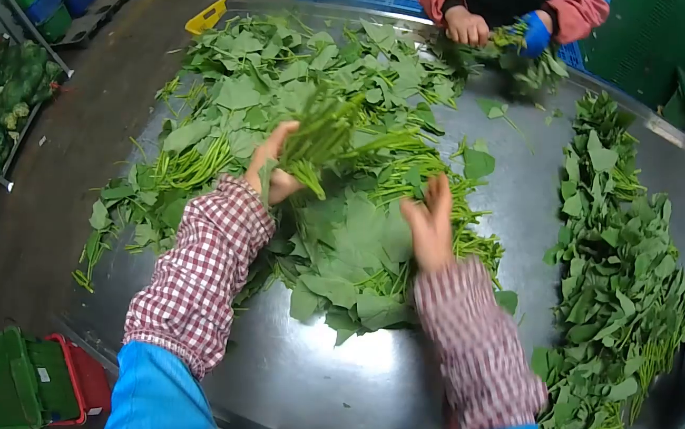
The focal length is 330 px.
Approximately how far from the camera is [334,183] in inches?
21.47

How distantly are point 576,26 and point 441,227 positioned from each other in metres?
0.600

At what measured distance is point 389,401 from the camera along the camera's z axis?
0.515m

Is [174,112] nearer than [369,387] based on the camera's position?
No

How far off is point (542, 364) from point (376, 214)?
0.465m

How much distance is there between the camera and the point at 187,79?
766 mm

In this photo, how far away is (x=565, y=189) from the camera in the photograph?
1.980 ft

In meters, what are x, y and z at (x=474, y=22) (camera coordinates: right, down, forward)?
(0.293, -0.403, 0.568)

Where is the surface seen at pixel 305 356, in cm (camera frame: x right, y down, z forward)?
(-6.4, 25.8, 54.5)

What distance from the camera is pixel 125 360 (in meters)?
0.250

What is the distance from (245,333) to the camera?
557mm

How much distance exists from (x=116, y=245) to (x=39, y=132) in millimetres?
2419

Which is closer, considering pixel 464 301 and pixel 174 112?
pixel 464 301

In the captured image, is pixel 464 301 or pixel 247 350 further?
pixel 247 350

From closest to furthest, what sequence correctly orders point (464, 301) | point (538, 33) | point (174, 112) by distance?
1. point (464, 301)
2. point (538, 33)
3. point (174, 112)

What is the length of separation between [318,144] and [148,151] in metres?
0.570

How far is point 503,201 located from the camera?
63.7 centimetres

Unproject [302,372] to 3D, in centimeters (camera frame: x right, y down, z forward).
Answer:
(-6.7, 28.6, 53.4)

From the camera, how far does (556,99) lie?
71.6cm

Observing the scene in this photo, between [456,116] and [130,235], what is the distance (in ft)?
2.654

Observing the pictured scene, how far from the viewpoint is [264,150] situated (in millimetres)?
381

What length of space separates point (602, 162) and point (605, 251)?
0.700 ft

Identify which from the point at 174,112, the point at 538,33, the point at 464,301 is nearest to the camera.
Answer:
the point at 464,301
